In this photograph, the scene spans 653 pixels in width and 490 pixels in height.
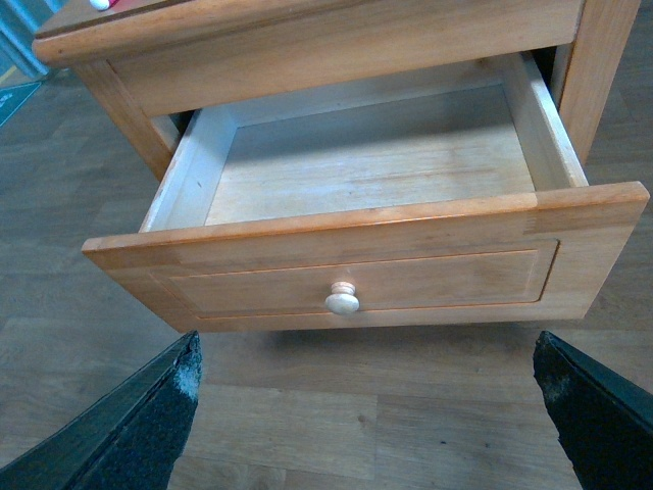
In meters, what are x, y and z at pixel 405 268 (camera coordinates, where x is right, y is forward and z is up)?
(0.054, 0.282, -0.013)

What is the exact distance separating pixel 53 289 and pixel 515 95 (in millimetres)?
976

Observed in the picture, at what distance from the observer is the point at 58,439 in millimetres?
64

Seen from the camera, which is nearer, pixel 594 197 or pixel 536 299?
pixel 594 197

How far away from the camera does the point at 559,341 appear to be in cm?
9.2

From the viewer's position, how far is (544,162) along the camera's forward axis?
12.94 inches

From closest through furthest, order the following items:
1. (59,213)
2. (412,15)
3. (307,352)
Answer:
(412,15), (307,352), (59,213)

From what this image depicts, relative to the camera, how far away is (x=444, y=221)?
24.0 centimetres

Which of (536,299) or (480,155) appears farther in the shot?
(480,155)

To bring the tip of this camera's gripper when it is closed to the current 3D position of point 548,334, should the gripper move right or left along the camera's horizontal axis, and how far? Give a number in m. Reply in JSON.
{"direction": "right", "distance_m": 0.044}

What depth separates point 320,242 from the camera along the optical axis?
266 mm

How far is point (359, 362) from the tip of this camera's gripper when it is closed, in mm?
549

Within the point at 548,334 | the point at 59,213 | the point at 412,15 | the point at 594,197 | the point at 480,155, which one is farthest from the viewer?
the point at 59,213

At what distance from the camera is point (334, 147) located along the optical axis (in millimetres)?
468

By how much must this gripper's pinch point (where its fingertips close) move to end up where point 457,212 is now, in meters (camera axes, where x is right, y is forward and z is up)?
(0.068, 0.136, 0.044)

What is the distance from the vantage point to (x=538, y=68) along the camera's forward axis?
357 mm

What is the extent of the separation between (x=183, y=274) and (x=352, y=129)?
0.887 ft

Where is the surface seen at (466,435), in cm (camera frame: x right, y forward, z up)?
(18.3, 53.0, -24.3)

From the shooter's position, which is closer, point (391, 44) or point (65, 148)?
point (391, 44)

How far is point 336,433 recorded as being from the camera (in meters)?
0.573

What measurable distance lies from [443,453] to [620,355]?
0.276 m

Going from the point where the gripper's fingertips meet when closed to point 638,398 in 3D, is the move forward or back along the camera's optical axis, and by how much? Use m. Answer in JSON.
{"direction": "back", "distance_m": 0.027}

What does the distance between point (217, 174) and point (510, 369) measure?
0.471 metres

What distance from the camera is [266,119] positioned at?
0.529 meters

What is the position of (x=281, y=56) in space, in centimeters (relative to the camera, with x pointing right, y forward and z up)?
(-3.8, 32.9, 15.8)

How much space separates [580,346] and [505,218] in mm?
443

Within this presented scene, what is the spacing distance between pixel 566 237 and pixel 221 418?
0.563m
